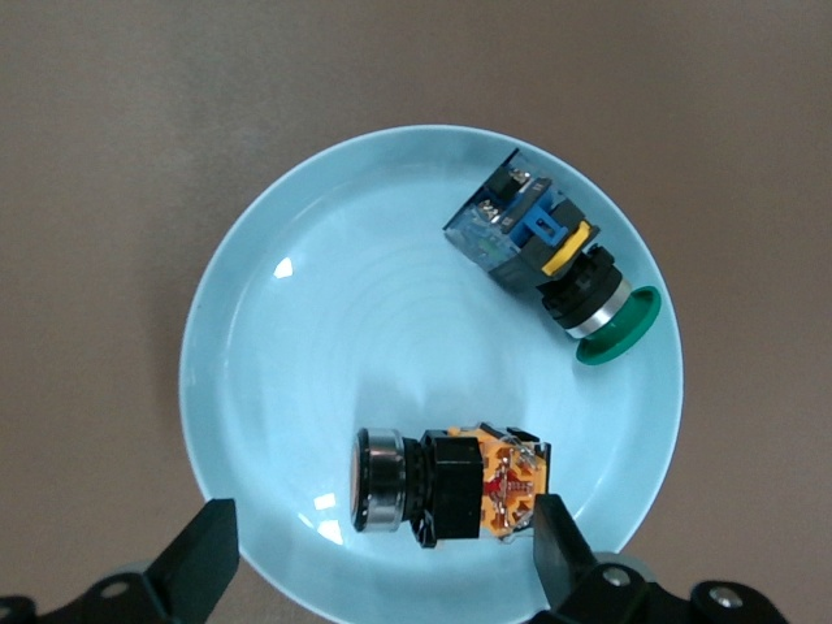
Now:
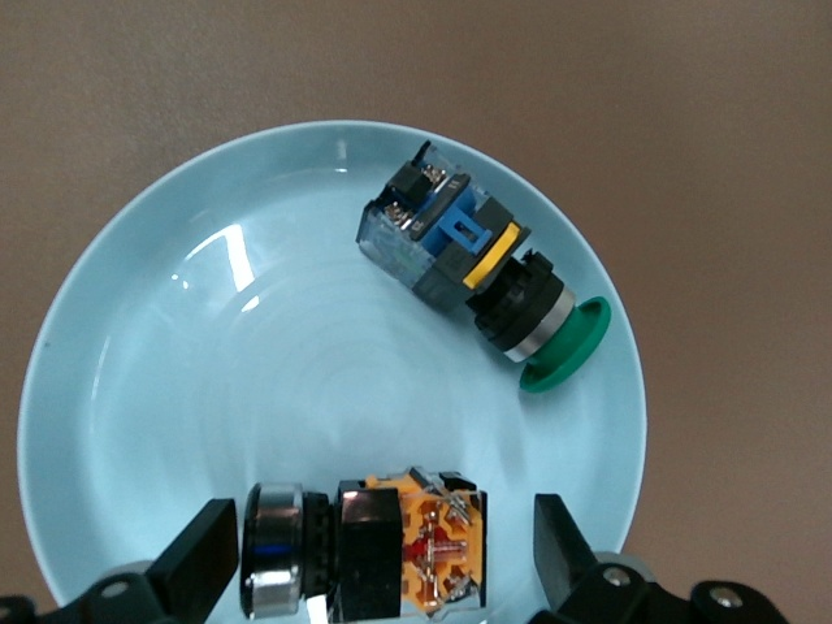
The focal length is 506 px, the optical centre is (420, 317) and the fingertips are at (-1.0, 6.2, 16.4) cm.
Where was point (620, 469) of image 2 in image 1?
[657, 434]
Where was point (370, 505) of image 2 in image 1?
[456, 450]
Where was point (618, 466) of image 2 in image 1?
[655, 430]
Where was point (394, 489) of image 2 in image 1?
[474, 438]
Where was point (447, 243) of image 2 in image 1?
[530, 237]
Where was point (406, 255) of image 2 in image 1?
[492, 244]
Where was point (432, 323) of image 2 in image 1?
[503, 301]
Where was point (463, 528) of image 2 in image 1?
[530, 472]
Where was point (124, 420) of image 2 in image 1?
[250, 371]
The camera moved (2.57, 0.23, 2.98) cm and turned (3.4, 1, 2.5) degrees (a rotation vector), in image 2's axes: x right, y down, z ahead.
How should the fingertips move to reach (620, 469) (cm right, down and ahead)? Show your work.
In image 1: (657, 434)
Lens distortion: small
Corrected for the turn = (657, 434) rotated by (-3.4, -1, -2.5) degrees = (655, 455)
Parallax in x = 655 - 620 = 35 px
Pixels from centre = 655 - 420 = 235 px
Depth = (focal length × move right - pixels from centre × move ahead) / parallax = (506 × 2.57 - 235 × 2.98) / 35 = (1300.42 - 700.3) / 35 = 600.12 / 35 = 17.1 cm
Right of the camera = (x - centre x) × depth / focal length = (620 - 420) × 17.1 / 506 = 6.8 cm
Down from the camera = (y - centre y) × depth / focal length = (469 - 317) × 17.1 / 506 = 5.1 cm
From the fingertips = (right, down, depth) - fingertips = (6.8, 5.1, 17.1) - (-1.0, 6.2, 16.4) = (7.8, -1.1, 0.7) cm
Between the fingers? no
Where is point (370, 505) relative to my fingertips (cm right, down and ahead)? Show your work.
In image 1: (456, 450)
Lens distortion: small
Corrected for the turn = (456, 450) rotated by (-3.4, -1, -2.5) degrees = (454, 481)
Parallax in x = 454 - 370 = 84 px
Pixels from centre = 454 - 420 = 34 px
Depth = (focal length × move right - pixels from centre × move ahead) / parallax = (506 × 2.57 - 34 × 2.98) / 84 = (1300.42 - 101.32) / 84 = 1199.1 / 84 = 14.3 cm
Right of the camera = (x - centre x) × depth / focal length = (370 - 420) × 14.3 / 506 = -1.4 cm
Down from the camera = (y - centre y) × depth / focal length = (505 - 317) × 14.3 / 506 = 5.3 cm
From the fingertips = (right, down, depth) - fingertips = (-1.4, 5.3, 14.3) - (-1.0, 6.2, 16.4) = (-0.4, -0.9, -2.1) cm
Between the fingers? maybe
